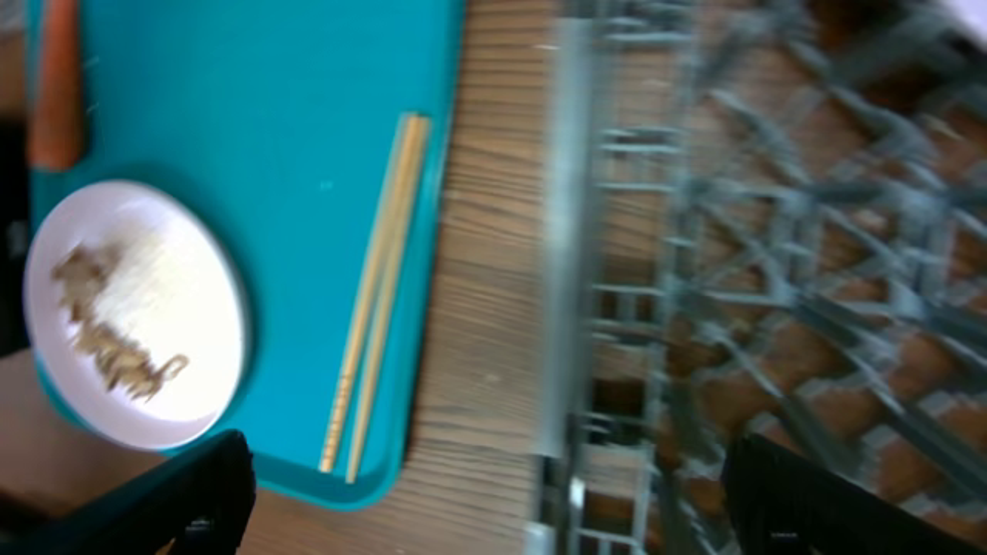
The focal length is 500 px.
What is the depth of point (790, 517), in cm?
7.6
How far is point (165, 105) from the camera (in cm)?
33.0
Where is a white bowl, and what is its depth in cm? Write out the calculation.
Location: (111, 208)
Edge pixels: (66, 197), (204, 431)
Size in pixels = √((204 - 66)² + (431 - 197)²) = 272 px
True size ≈ 18.6 cm
Depth = focal length × true size / size in pixels = 500 × 18.6 / 272 = 34.2 cm
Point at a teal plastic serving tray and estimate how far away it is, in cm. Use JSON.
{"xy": [252, 93], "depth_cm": 31.3}
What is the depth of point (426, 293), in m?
0.30
